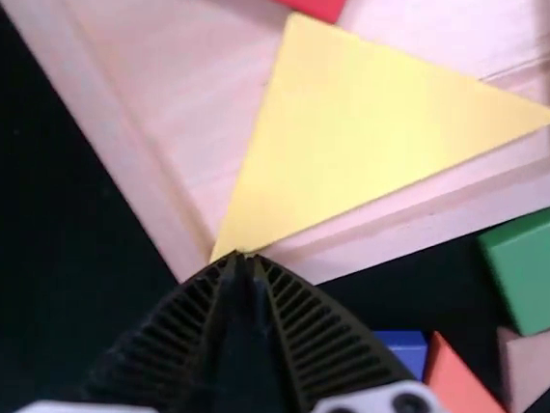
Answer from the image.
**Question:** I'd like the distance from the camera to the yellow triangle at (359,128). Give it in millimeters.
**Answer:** 119 mm, roughly.

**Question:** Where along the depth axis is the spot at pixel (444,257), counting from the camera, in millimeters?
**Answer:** 130 mm from the camera.

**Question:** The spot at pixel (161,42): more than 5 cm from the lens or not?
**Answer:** yes

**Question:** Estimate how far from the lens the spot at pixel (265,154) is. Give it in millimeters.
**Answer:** I'd estimate 123 mm.

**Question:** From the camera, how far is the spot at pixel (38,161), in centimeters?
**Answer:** The camera is 11.9 cm from the spot at pixel (38,161).

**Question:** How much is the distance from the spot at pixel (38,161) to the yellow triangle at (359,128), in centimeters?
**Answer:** Estimated: 8.7 cm.

